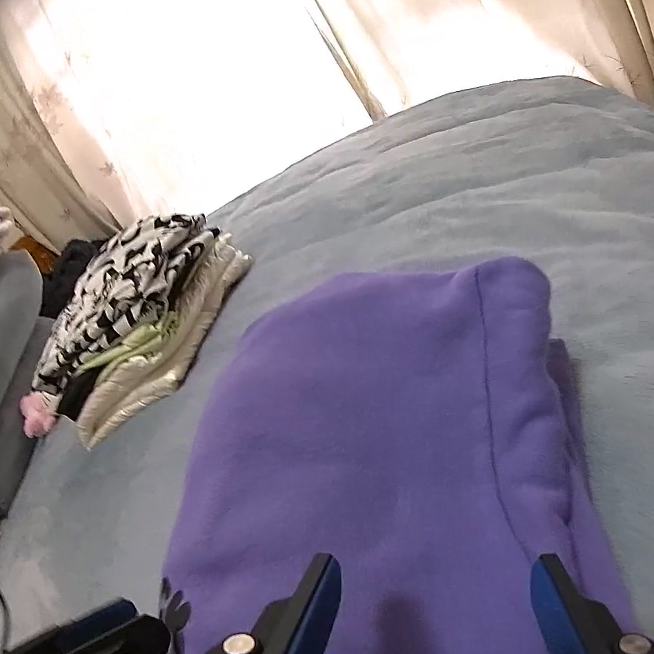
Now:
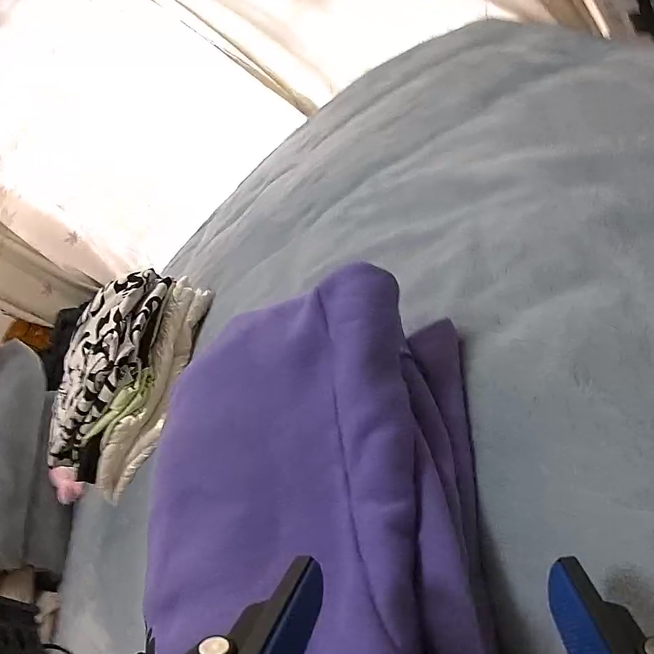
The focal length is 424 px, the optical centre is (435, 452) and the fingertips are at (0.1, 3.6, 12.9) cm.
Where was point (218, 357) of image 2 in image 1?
[326, 307]
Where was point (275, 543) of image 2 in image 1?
[391, 517]
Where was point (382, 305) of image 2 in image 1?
[546, 304]
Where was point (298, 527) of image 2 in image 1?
[425, 502]
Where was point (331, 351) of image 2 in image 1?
[485, 332]
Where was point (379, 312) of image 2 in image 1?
[545, 310]
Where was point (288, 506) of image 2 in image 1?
[412, 478]
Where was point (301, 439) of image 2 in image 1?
[436, 411]
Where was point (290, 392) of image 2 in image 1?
[427, 362]
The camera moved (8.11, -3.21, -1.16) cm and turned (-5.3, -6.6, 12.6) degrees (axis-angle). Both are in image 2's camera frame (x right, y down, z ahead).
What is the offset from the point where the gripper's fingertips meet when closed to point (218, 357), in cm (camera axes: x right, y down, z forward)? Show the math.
Same point in image 1: (326, 307)
Lens distortion: too large to triangulate
Depth ≈ 23.0 cm
Right of the camera ≈ -13.3 cm
Down from the camera ≈ -5.8 cm
Offset = (right, down, depth) - fingertips = (-13.3, -5.8, 23.0) - (0.1, 3.6, 12.9) = (-13.4, -9.4, 10.1) cm
Between the fingers? no
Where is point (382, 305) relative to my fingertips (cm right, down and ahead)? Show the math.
Same point in image 1: (546, 304)
Lens distortion: small
Without the rotation = (546, 304) rotated by (5.3, 6.6, -12.6) degrees = (563, 224)
Disparity in x = 563 - 382 = 181 px
Pixels from centre = 563 - 435 = 128 px
Depth = (focal length × move right - pixels from centre × move ahead) / disparity = (424 × 8.11 - 128 × (-1.16)) / 181 = (3438.64 - (-148.48)) / 181 = 3587.12 / 181 = 19.8 cm
Right of the camera ≈ -2.6 cm
Down from the camera ≈ -7.2 cm
Offset = (right, down, depth) - fingertips = (-2.6, -7.2, 19.8) - (0.1, 3.6, 12.9) = (-2.7, -10.8, 6.9) cm
Between the fingers? no
